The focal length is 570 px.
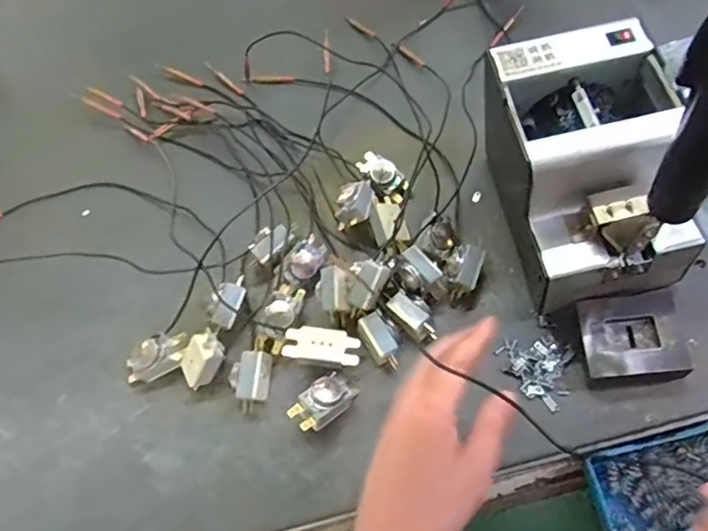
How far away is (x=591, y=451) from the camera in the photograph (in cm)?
43.4

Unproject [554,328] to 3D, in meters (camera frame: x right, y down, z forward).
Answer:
(0.171, 0.054, 0.470)

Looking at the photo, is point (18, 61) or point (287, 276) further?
point (18, 61)

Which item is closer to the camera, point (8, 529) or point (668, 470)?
point (668, 470)

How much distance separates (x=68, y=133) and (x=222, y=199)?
0.253 meters

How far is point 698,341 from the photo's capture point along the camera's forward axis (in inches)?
17.37

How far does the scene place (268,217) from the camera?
0.555m

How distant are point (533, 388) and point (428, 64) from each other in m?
0.363

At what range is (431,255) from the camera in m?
0.503

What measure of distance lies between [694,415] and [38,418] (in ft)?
1.781

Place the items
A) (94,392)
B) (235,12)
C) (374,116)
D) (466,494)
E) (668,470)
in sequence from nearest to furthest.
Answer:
(466,494) < (668,470) < (94,392) < (374,116) < (235,12)

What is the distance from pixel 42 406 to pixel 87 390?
0.038 meters

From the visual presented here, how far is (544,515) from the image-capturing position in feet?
1.457

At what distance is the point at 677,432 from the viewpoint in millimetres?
424

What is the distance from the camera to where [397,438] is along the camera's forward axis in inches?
13.77

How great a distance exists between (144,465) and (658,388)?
0.419 m

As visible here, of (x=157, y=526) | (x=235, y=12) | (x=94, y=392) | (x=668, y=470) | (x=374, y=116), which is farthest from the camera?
(x=235, y=12)

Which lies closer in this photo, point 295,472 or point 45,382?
point 295,472

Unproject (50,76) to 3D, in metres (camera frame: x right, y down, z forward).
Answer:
(-0.372, -0.238, 0.758)

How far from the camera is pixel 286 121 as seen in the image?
623mm

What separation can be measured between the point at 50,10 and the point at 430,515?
0.770m

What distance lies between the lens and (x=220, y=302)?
0.513 m

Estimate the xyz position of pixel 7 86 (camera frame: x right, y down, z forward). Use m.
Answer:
(-0.416, -0.220, 0.751)
